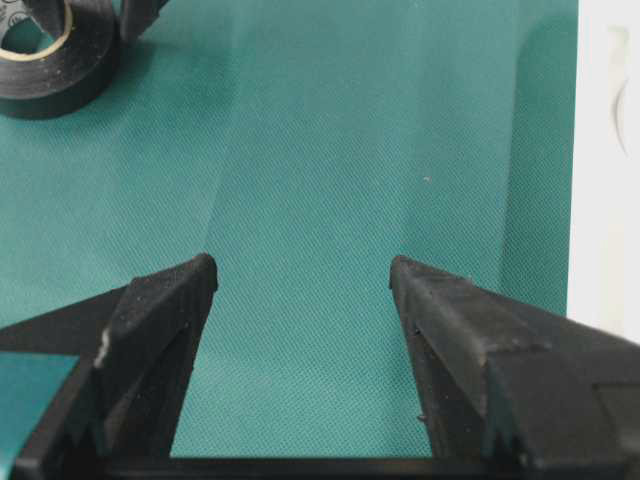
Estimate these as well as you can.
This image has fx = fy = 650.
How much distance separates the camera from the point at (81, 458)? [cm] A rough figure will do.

I'd estimate 9 centimeters.

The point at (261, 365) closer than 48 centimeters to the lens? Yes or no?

yes

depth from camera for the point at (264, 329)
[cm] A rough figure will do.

It's 26 centimeters away.

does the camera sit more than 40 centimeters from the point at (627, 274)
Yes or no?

no

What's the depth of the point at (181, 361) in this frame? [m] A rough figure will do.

Roughly 0.13 meters from the viewpoint.

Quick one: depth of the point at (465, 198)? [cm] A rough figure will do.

28 centimeters from the camera.

